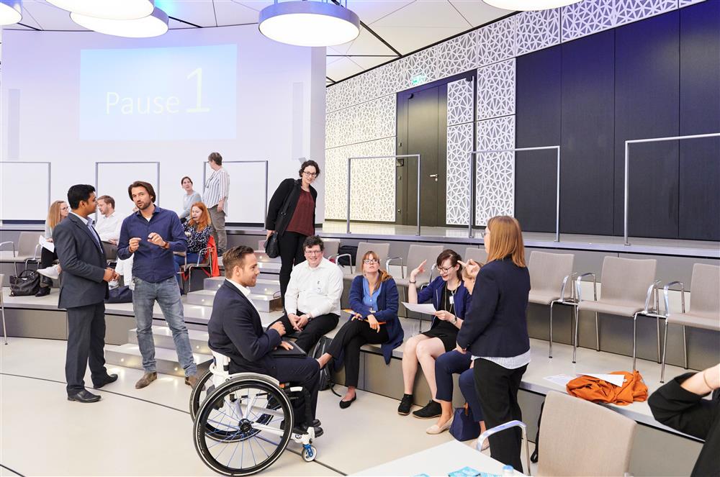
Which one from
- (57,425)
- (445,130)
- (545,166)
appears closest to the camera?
(57,425)

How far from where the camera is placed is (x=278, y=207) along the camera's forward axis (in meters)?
4.83

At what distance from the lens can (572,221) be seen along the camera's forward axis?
7906 mm

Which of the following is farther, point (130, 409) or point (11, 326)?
point (11, 326)

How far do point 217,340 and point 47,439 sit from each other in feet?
4.84

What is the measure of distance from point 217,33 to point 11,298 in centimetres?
546

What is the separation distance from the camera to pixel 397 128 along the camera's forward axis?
37.0 ft

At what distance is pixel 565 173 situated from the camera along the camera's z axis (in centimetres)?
799

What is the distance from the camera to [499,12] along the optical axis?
8.31 metres

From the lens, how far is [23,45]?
941 centimetres

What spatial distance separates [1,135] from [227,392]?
9.15 m

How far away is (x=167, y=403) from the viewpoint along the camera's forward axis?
4.06m

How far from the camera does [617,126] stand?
24.0 feet

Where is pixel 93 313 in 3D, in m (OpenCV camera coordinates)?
(-2.12, 0.60, 4.09)

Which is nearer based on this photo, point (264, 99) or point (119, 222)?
point (119, 222)

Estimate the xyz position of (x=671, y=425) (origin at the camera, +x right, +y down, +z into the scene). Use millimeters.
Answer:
(947, 569, 1560)

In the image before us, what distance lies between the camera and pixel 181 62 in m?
9.18

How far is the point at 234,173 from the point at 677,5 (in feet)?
23.2

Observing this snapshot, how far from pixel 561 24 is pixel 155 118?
7.02 m

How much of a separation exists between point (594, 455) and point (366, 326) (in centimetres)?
249

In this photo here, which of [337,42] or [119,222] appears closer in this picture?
[337,42]

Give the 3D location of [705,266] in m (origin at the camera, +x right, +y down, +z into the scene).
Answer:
(2.61, 0.21, 3.88)

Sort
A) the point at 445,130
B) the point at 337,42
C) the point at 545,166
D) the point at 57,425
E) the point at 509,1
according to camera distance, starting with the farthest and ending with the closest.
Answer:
the point at 445,130
the point at 545,166
the point at 337,42
the point at 509,1
the point at 57,425
